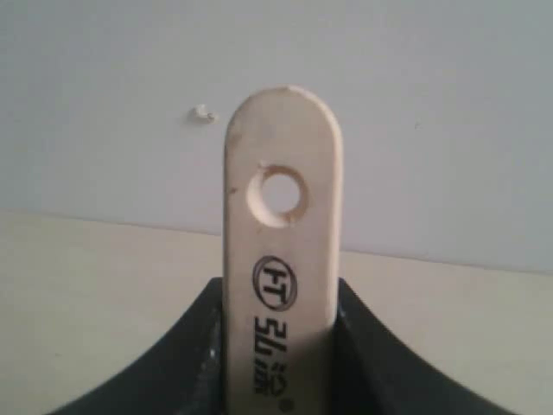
Q1. If I'm looking through this camera, how far away is point (x=207, y=325)?
[A] 5 centimetres [B] 16 centimetres [C] 9 centimetres
A1. [C]

Q2. Looking from the camera, how much further away is point (x=371, y=282) than point (x=403, y=71)?
[A] 3 centimetres [B] 5 centimetres [C] 2 centimetres [D] 8 centimetres
A2. [B]

Q3. From the camera, how far is point (x=435, y=348)?
[A] 59 centimetres [B] 30 centimetres
A3. [B]

Q4. Depth reading at point (x=500, y=386)?
[A] 12 centimetres [B] 3 centimetres [C] 27 centimetres [D] 6 centimetres
A4. [C]

Q5. what is distance of point (x=322, y=346) to the camera
[A] 9 centimetres [B] 30 centimetres [C] 16 centimetres
A5. [A]

Q6. What depth would a depth sensor at the camera report for point (x=435, y=143)?
[A] 33 centimetres [B] 22 centimetres
A6. [A]

Q7. Measure the straight-line distance from point (x=207, y=325) to point (x=435, y=143).
[A] 28 centimetres [B] 13 centimetres
A7. [A]

